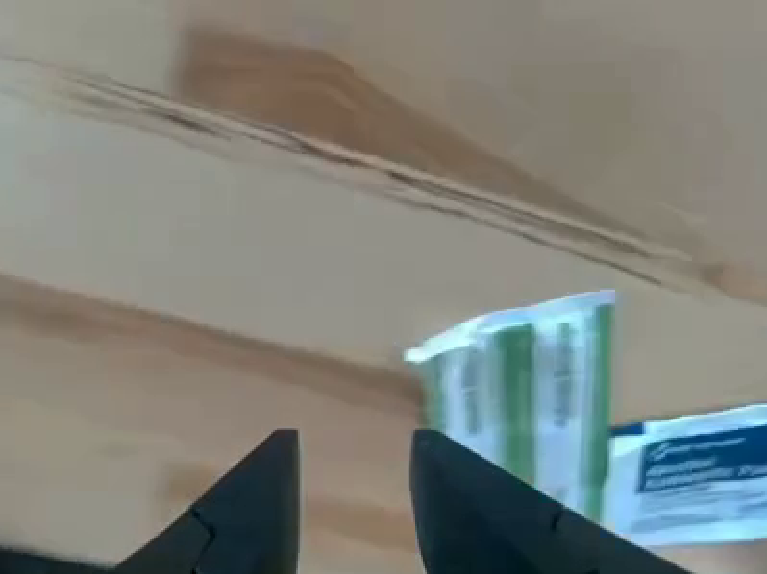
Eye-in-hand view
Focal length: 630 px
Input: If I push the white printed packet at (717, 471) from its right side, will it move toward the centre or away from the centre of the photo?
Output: Toward the centre.
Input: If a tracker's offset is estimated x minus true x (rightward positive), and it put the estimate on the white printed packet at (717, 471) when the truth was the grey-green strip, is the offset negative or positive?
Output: Positive.
